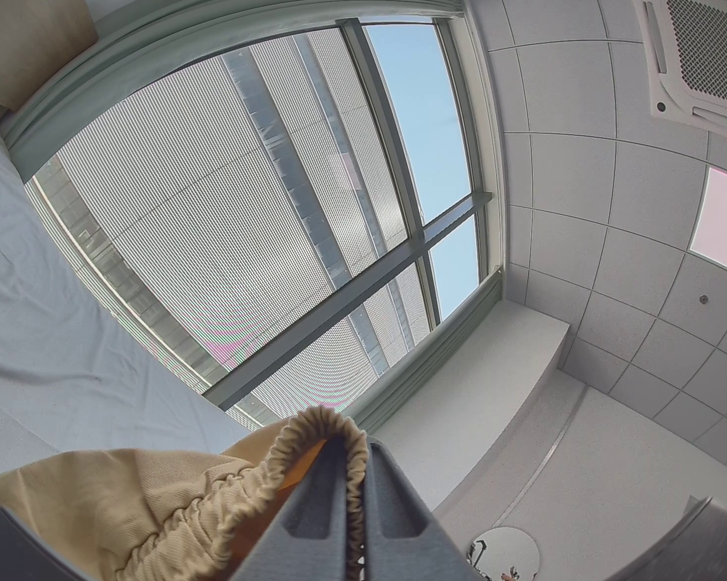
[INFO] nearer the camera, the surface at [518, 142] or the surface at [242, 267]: surface at [242, 267]
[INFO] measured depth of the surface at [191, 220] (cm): 95
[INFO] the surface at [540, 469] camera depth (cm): 183
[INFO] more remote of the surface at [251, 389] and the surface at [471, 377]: surface at [471, 377]
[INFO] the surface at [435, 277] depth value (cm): 213
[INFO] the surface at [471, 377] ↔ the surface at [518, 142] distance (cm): 196
